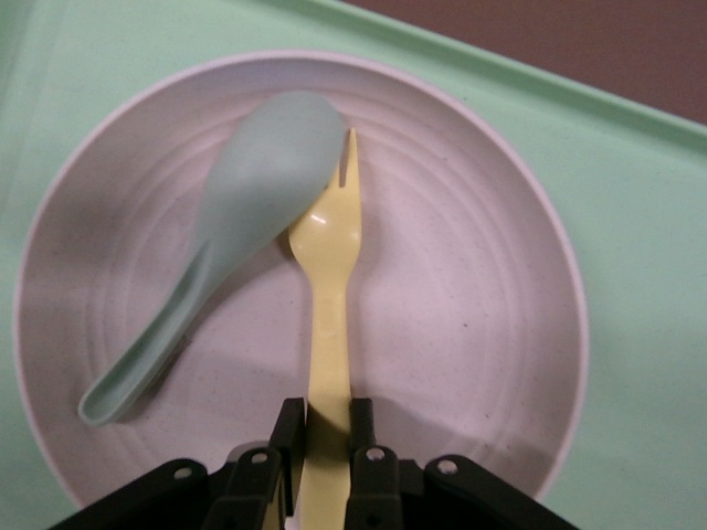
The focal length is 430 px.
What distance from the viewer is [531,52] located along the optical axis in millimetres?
172

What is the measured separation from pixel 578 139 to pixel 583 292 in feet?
0.199

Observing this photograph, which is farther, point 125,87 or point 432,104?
point 125,87

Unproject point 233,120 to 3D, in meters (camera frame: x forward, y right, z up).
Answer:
(0.160, -0.046, 0.055)

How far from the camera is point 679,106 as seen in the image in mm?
169

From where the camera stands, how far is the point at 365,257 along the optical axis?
0.555 ft

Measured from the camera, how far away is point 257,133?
0.500 ft

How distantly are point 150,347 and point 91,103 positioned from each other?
0.344 ft

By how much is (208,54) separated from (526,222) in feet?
0.469

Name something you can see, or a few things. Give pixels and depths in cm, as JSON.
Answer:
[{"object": "pale grey-green spoon", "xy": [239, 232], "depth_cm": 15.8}, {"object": "pale-yellow fork", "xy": [328, 298], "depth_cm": 15.7}, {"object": "pale beige-pink plate", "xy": [464, 298], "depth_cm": 16.9}]

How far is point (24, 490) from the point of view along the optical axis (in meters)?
0.184

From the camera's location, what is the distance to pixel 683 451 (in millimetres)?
169

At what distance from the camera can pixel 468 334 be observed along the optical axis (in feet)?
0.556

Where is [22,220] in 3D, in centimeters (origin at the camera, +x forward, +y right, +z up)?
(18.0, -14.2, 2.0)

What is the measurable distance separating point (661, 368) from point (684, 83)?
114 millimetres

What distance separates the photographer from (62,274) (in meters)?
0.159

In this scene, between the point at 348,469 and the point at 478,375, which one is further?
the point at 478,375
